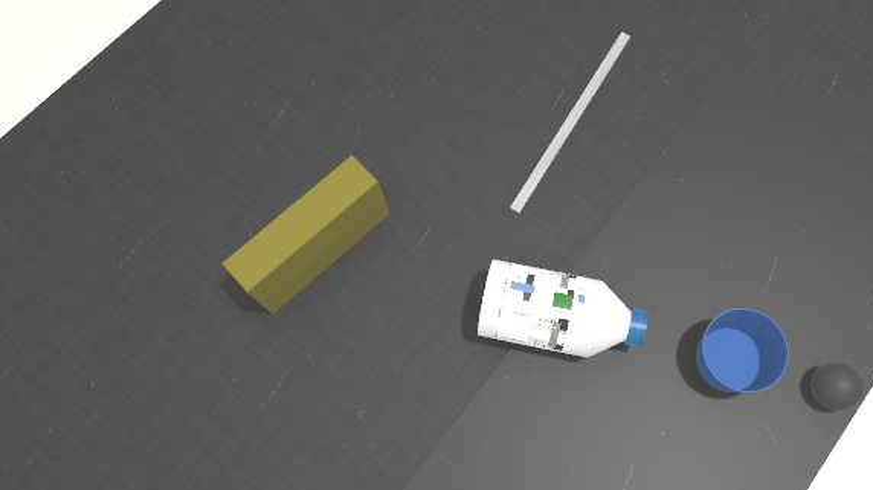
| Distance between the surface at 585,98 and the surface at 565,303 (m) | 0.226 m |
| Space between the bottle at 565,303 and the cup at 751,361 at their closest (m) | 0.046 m |
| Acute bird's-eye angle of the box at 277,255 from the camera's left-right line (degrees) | 42 deg |
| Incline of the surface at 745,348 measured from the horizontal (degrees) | 1 deg |
